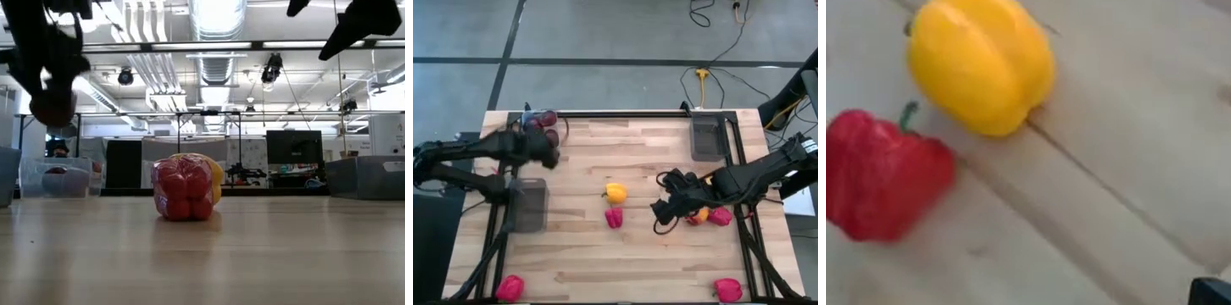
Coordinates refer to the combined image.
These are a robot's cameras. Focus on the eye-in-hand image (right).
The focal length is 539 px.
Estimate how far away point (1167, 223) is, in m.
0.293
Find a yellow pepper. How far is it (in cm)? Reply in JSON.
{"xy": [981, 56], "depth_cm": 27.0}
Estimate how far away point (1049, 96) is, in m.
0.328
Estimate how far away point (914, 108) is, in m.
0.320
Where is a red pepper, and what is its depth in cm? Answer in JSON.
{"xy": [879, 172], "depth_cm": 28.4}
